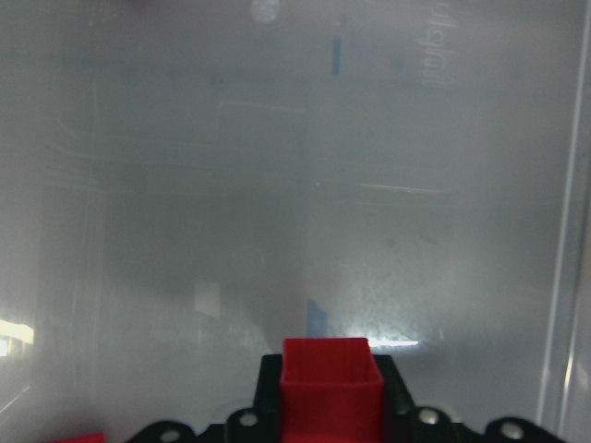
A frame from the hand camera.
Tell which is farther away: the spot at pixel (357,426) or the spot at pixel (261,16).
the spot at pixel (261,16)
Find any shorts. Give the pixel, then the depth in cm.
not in the image
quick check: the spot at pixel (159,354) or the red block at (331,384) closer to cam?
the red block at (331,384)
